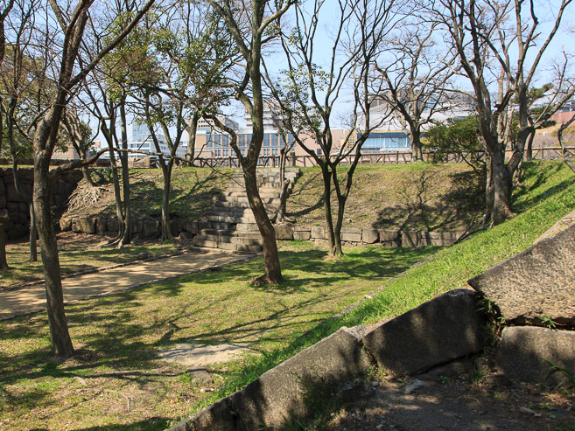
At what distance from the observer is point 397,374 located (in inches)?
124

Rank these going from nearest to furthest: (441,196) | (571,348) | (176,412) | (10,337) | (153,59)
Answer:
(571,348) < (176,412) < (10,337) < (153,59) < (441,196)

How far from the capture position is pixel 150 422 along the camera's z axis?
14.7 feet

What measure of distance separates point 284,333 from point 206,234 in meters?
10.2

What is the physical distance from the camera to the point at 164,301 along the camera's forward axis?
359 inches

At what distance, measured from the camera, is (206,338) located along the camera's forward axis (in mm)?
6869

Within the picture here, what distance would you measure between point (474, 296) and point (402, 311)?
126 cm

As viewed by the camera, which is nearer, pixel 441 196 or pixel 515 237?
pixel 515 237

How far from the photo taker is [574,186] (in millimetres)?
10424

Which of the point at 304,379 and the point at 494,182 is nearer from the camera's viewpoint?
the point at 304,379

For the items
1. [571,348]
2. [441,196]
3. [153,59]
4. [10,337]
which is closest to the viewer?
[571,348]

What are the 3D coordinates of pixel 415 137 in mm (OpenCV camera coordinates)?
(5534, -3399, 23226)

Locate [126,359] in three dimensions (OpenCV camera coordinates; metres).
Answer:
(-2.01, 1.81, 6.04)

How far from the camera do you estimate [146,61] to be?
1160 cm

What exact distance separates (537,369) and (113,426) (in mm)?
3502

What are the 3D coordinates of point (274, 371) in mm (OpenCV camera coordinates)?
(-83, 949, 3022)

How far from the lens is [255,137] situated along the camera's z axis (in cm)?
998

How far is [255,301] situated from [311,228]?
820 cm

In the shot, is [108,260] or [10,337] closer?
[10,337]

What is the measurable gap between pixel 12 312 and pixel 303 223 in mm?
10940

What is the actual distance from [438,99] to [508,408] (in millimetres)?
23853

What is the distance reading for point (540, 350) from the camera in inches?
118

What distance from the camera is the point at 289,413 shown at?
9.65ft
